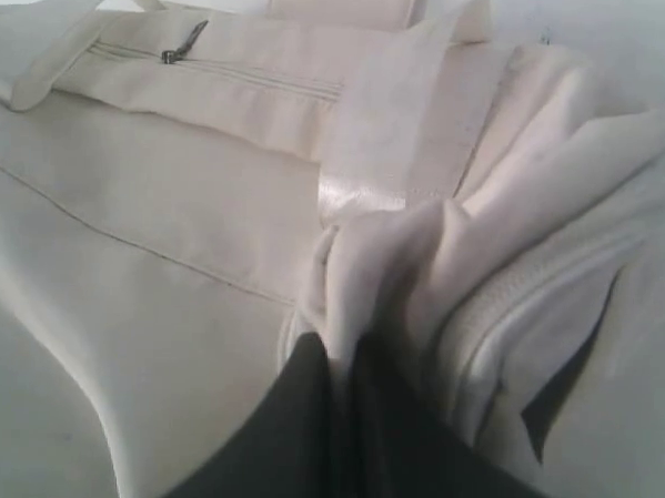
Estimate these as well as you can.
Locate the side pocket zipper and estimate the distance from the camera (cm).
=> 188,43, 31.6 cm
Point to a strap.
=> 66,42
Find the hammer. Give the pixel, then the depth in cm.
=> I can't find the hammer in this picture.
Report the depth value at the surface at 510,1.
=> 31.2 cm
